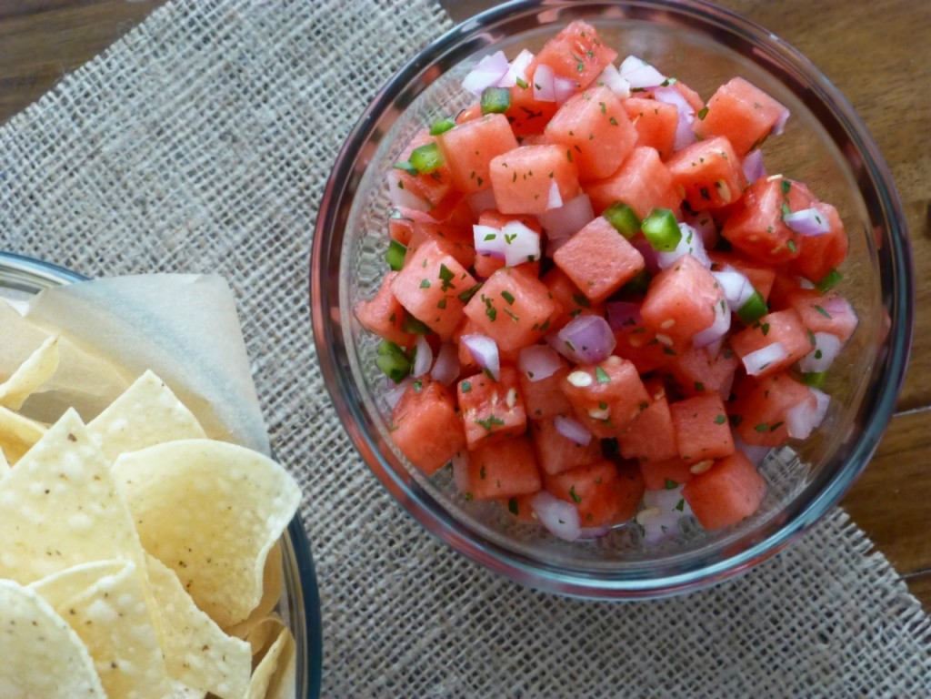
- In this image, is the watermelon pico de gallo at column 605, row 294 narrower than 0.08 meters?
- No
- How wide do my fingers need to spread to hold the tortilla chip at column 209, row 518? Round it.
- Roughly 5 centimeters
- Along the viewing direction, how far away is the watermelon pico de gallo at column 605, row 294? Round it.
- Roughly 36 centimeters
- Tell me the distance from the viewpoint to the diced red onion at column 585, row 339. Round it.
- Roughly 37 centimeters
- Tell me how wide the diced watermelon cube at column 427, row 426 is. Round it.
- Roughly 2 centimeters
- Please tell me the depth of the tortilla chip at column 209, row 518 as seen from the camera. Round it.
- Roughly 38 centimeters
